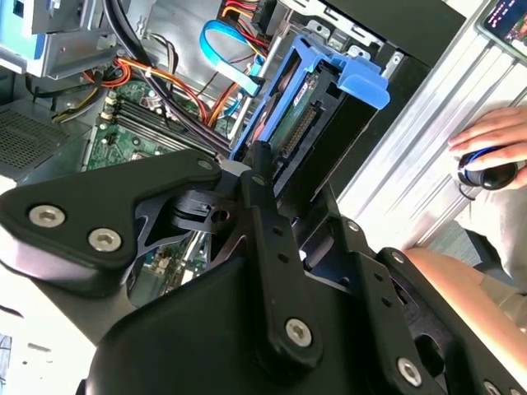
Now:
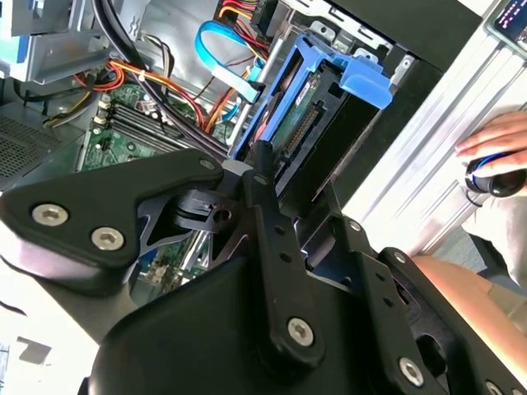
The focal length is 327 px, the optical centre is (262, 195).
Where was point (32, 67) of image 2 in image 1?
[47, 64]
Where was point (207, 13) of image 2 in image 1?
[210, 12]
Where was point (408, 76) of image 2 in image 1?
[398, 71]
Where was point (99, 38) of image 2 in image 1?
[106, 37]
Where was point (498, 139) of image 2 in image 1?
[489, 134]
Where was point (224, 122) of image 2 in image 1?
[225, 117]
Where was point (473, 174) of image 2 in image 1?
[465, 168]
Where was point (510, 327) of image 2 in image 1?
[500, 315]
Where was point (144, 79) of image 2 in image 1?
[150, 75]
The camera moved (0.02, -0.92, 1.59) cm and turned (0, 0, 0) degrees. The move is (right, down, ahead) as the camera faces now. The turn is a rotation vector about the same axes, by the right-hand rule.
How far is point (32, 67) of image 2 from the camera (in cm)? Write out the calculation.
Match in image 1: (47, 64)
Lens distortion: small
With the camera's turn undone = (47, 64) rotated by (0, 0, 0) degrees = (47, 64)
Disparity in x = 47 − 32 = 15 px
Pixels from centre = 47 − 262 = -215 px
Depth = (focal length × move right − pixels from centre × move ahead) ÷ disparity = (327 × 0.02 − (-215) × 1.59) ÷ 15 = (6.54 − (-341.85)) ÷ 15 = 348.39 ÷ 15 = 23.2 cm
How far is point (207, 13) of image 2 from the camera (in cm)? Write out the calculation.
Match in image 1: (210, 12)
Lens distortion: small
With the camera's turn undone = (210, 12) rotated by (0, 0, 0) degrees = (210, 12)
Disparity in x = 210 − 207 = 3 px, too small to triangulate
Estimated depth ≈ 34.6 cm
